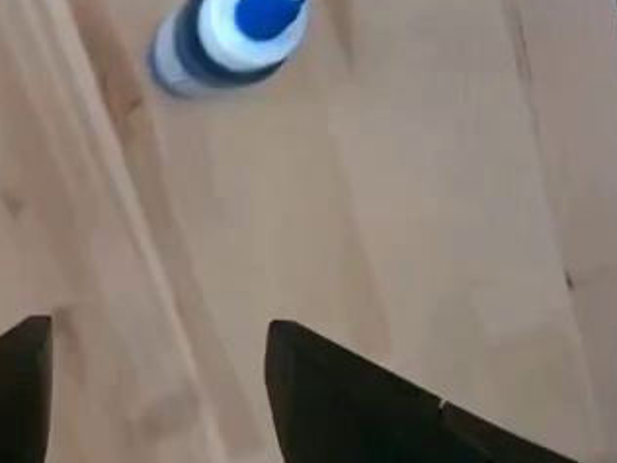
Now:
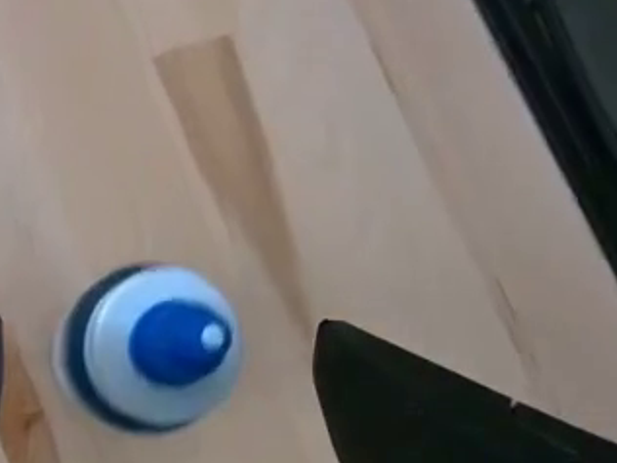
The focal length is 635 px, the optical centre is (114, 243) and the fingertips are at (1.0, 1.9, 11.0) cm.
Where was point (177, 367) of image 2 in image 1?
[270, 19]
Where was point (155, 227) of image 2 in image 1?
out of view
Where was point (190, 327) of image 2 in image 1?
out of view
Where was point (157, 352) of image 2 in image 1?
[254, 12]
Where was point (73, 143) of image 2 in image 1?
out of view
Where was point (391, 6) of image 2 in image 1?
out of view
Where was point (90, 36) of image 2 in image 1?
out of view
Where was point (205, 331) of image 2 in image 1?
out of view
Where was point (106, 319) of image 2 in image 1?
out of view
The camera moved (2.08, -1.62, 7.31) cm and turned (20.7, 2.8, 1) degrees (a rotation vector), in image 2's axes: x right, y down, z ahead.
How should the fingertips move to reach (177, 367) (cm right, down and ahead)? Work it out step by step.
In image 1: (270, 19)
Lens distortion: small
Without the rotation = (270, 19) rotated by (-20.7, -2.8, -1) degrees = (228, 256)
Parallax in y = 256 - 367 = -111 px
Pixels from centre = 256 - 243 = 13 px
Depth = (focal length * move down - pixels from centre * move ahead) / parallax = (635 * (-1.62) - 13 * 7.31) / (-111) = (-1028.7 - 95.03) / (-111) = -1123.73 / (-111) = 10.1 cm
Right of the camera = (x - centre x) * depth / focal length = (177 - 114) * 10.1 / 635 = 1.0 cm
Down from the camera = (y - centre y) * depth / focal length = (367 - 243) * 10.1 / 635 = 2.0 cm
Offset = (right, down, depth) - fingertips = (1.0, 2.0, 10.1) - (1.0, 1.9, 11.0) = (0.0, 0.1, -0.9) cm
If I closed now, would that point be between the fingertips? yes
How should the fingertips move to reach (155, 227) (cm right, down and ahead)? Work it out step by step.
In image 1: out of view, so can't triangulate
Estimated depth ~ 21.5 cm
Right of the camera = (x - centre x) * depth / focal length = (155 - 114) * 21.5 / 635 = 1.4 cm
Down from the camera = (y - centre y) * depth / focal length = (227 - 243) * 21.5 / 635 = -0.5 cm
Offset = (right, down, depth) - fingertips = (1.4, -0.5, 21.5) - (1.0, 1.9, 11.0) = (0.4, -2.4, 10.5) cm
If I closed now, would that point be between the fingertips? no
